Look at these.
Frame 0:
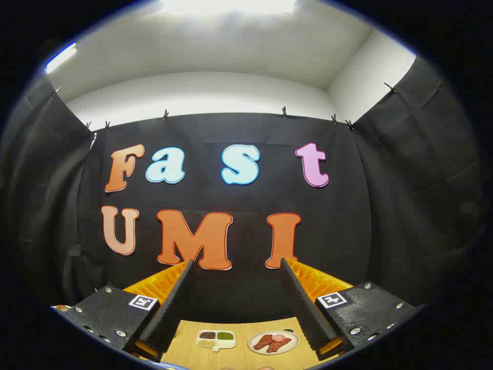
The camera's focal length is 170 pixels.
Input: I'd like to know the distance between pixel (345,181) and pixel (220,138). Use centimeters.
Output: About 74.2 centimeters.
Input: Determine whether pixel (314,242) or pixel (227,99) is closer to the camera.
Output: Pixel (314,242).
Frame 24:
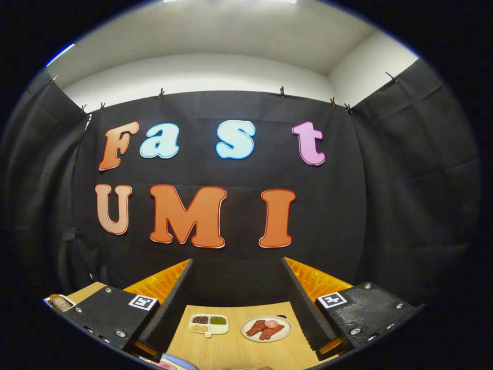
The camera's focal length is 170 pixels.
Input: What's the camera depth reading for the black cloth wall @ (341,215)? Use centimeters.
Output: About 74.2 centimeters.
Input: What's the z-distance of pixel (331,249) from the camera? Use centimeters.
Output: About 71.0 centimeters.
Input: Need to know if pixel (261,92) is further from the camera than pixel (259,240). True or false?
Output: True.
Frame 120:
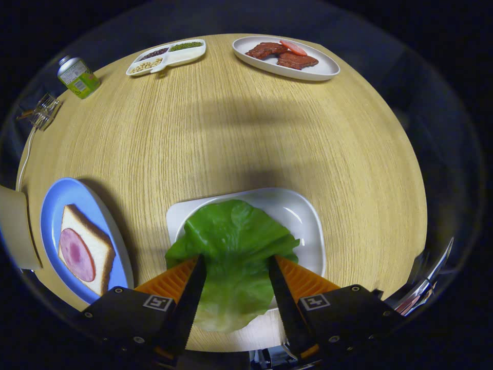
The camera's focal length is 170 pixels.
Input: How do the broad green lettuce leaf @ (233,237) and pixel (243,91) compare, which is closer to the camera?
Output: The broad green lettuce leaf @ (233,237).
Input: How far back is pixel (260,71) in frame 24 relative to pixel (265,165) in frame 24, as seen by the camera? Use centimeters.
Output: About 36.0 centimeters.
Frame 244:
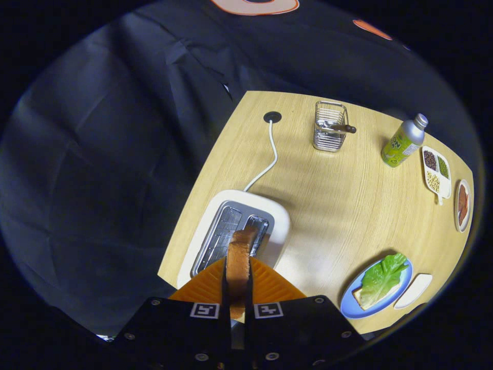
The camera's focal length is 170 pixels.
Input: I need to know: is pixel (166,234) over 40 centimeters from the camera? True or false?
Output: True.
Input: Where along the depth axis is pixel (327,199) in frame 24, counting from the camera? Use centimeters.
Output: About 75.6 centimeters.
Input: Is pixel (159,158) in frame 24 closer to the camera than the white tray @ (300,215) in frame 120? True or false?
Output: False.
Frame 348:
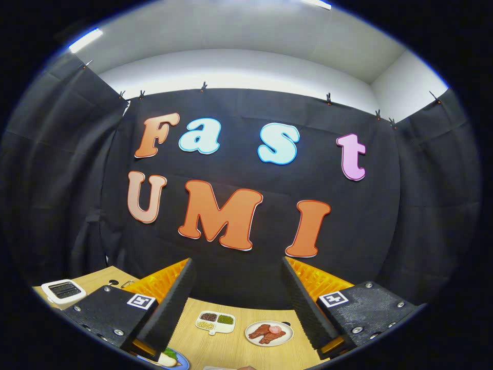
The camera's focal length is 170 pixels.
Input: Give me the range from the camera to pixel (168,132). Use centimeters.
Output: About 88.9 centimeters.
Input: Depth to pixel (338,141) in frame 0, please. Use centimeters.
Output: About 90.8 centimeters.
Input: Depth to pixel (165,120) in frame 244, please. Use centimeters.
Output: About 61.1 centimeters.
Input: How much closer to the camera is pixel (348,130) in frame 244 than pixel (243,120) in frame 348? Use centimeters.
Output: 60.3 centimeters.
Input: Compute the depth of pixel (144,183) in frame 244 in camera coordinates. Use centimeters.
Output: About 56.5 centimeters.
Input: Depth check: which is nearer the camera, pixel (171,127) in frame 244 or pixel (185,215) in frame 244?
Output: Pixel (185,215) in frame 244.
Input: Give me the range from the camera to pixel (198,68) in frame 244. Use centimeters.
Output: About 56.2 centimeters.
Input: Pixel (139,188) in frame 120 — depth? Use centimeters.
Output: About 15.7 centimeters.
